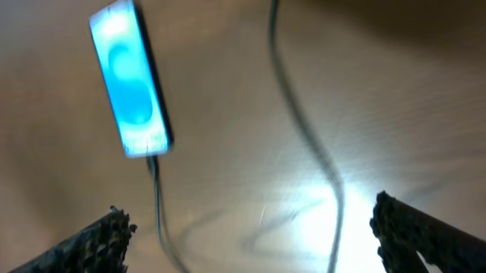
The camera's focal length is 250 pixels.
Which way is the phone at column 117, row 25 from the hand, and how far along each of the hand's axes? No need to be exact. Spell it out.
one hundred thirty-six millimetres to the left; seventy millimetres up; two hundred twenty millimetres forward
